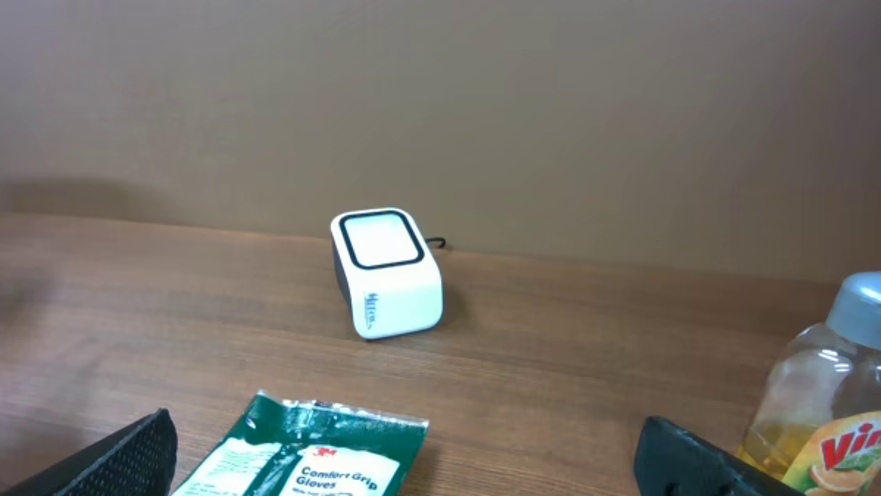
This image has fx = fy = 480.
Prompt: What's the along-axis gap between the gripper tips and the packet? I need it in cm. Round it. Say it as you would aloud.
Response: fourteen centimetres

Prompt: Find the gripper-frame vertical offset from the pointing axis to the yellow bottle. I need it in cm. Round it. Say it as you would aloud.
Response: down by eleven centimetres

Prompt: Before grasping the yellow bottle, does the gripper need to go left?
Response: no

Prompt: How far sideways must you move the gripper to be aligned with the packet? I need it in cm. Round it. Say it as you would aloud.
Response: left by six centimetres

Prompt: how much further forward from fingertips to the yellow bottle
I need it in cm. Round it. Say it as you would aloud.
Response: ten centimetres

